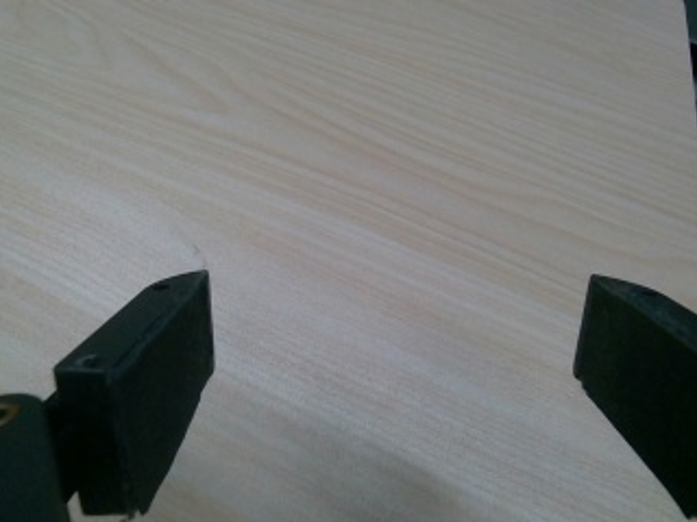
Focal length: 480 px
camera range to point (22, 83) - 7.5 inches
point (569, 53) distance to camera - 11.6 inches
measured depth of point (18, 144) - 6.8 inches
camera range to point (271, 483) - 4.8 inches
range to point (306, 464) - 5.0 inches
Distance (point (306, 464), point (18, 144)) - 6.1 inches
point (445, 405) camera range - 5.7 inches
